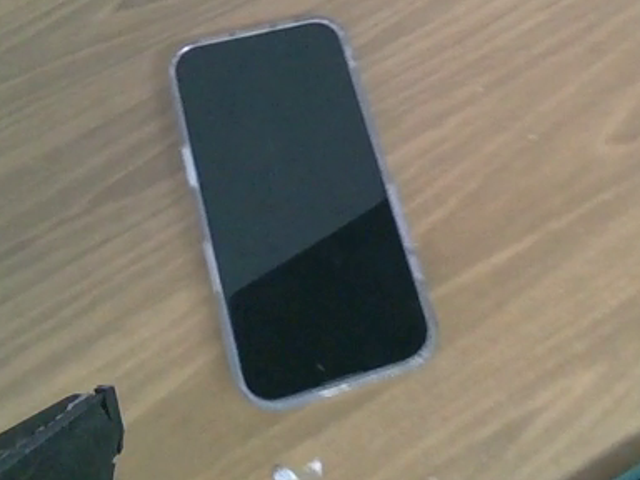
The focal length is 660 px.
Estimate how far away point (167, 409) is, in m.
0.236
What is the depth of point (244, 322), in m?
0.238
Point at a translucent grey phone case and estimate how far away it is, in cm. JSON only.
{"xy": [304, 209], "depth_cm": 25.3}
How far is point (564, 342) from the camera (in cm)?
25.7
